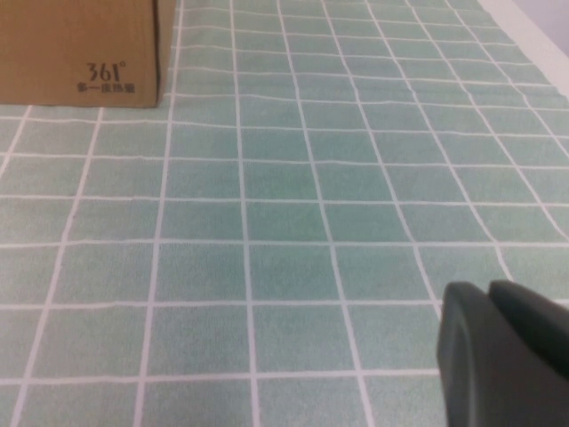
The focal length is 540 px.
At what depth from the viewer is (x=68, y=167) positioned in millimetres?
334

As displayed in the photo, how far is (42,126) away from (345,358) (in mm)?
251

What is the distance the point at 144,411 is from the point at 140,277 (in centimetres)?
7.3

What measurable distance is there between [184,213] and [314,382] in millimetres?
128

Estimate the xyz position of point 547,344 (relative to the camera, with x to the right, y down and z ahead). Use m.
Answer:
(0.044, 0.020, 0.090)

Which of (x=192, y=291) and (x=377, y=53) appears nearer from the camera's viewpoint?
(x=192, y=291)

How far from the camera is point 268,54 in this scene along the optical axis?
464 millimetres

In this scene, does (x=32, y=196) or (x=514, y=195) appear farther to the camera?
(x=514, y=195)

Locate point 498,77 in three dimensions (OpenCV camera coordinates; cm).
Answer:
(18.7, -12.8, 47.1)

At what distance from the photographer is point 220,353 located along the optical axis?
0.825 ft

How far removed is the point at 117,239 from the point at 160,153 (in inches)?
3.15

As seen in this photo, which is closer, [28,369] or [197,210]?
[28,369]

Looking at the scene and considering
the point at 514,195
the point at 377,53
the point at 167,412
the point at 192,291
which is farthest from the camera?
the point at 377,53

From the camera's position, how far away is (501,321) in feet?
0.309

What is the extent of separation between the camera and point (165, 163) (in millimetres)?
347

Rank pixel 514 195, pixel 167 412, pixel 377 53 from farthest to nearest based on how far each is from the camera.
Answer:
pixel 377 53
pixel 514 195
pixel 167 412

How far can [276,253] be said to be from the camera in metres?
0.300

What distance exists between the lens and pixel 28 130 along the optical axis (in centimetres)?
35.7

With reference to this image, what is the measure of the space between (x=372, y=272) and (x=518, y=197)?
0.422ft

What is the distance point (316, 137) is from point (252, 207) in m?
0.089

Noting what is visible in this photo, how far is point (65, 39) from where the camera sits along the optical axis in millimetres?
347

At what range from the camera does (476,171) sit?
1.222 ft

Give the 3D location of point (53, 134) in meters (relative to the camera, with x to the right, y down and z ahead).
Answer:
(-0.150, -0.059, 0.356)
